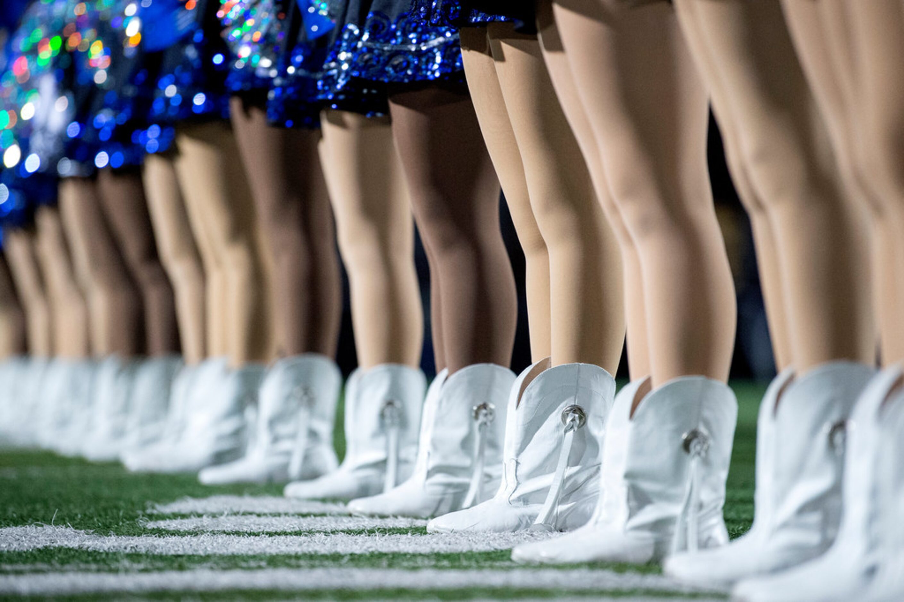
Roughly how long would you say the white cowboy boot near (656, 477) is?
A. 0.15 metres
B. 0.26 metres
C. 0.09 metres
Answer:
B
Give me the depth of the white cowboy boot near (656, 477).
A. 0.80 metres
B. 0.52 metres
C. 1.23 metres
D. 1.90 metres
Answer:
D
